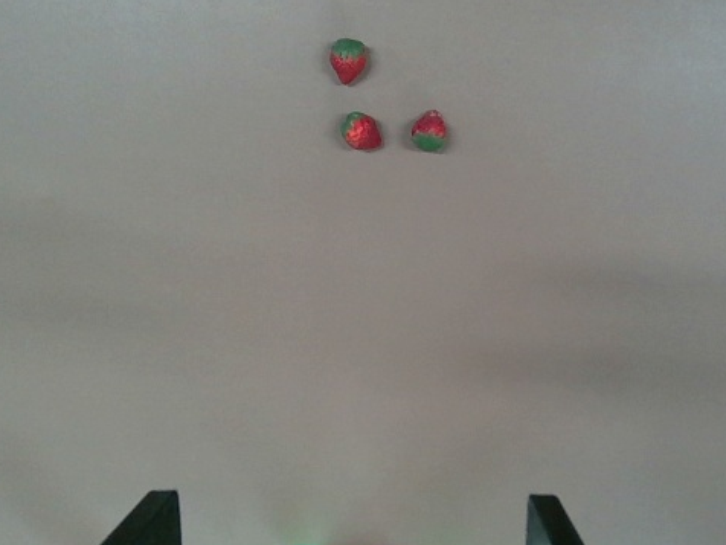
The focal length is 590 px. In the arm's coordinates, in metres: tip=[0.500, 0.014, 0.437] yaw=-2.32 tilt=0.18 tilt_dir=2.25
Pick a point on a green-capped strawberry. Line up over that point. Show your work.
Green-capped strawberry: at (350, 54)
Spot straight below the gripper: (394, 221)
Offset right in the picture ≈ -0.036 m
Offset up in the picture ≈ 0.153 m
Picture right, in the arm's axes = (cos(yaw), sin(yaw)) = (cos(-2.32), sin(-2.32)) = (-0.681, -0.732)
Picture up, in the arm's axes = (-sin(yaw), cos(yaw)) = (0.732, -0.681)
Move = offset right × picture right + offset up × picture up = -0.036 × (-0.681, -0.732) + 0.153 × (0.732, -0.681) = (0.137, -0.078) m
Goal = tip + move = (0.500, 0.014) + (0.137, -0.078) = (0.637, -0.064) m
Distance to move = √(0.137² + (-0.078)²) = 0.158 m
Already lined up (within 0.02 m)? 0.158 ≥ 0.02, so no
